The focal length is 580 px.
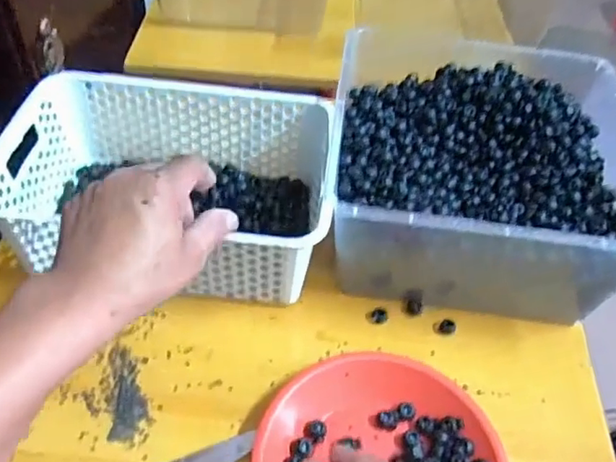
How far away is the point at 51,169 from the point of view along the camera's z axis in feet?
2.012

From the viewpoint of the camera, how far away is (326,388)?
0.492 meters

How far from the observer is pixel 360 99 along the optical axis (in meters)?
0.647

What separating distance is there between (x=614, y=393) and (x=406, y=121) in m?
0.897

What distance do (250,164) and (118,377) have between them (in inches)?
10.97

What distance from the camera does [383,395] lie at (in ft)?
1.634

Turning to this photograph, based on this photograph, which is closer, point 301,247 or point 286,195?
point 301,247

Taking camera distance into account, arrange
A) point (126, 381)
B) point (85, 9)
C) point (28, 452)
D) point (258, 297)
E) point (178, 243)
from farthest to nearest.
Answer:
point (85, 9), point (258, 297), point (126, 381), point (28, 452), point (178, 243)

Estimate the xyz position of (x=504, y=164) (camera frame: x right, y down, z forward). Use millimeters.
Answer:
(204, -69, 599)

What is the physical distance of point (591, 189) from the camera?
56.4cm

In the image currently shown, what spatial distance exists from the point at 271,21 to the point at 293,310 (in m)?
0.550

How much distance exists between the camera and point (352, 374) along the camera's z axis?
1.642ft

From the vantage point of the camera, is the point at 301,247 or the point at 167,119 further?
the point at 167,119

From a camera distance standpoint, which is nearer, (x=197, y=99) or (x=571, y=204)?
(x=571, y=204)

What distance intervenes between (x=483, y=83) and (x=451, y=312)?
25.2 cm

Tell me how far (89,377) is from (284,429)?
0.179m

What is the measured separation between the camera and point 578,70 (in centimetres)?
66.3

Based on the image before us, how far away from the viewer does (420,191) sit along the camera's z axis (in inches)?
21.85

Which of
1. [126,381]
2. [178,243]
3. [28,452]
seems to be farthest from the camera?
[126,381]

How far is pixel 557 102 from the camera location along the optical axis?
24.66 inches

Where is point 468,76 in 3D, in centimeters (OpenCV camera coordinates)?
(17.8, -17.2, 63.8)

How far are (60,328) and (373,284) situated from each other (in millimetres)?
336

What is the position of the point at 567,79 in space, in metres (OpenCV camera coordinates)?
(0.300, -0.175, 0.667)
